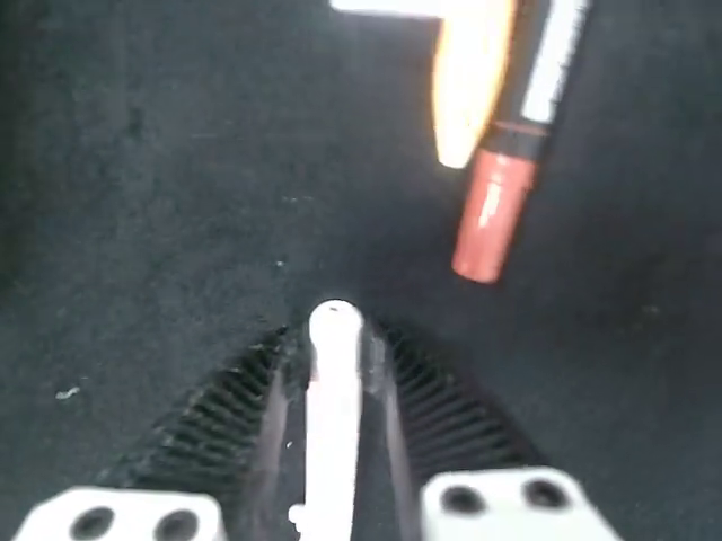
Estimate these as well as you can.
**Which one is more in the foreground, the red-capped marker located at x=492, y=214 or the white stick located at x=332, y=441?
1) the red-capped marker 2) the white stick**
1

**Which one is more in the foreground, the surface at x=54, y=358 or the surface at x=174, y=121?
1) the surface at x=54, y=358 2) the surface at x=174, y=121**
2

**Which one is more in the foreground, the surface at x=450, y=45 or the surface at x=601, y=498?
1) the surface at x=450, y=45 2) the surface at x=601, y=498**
1

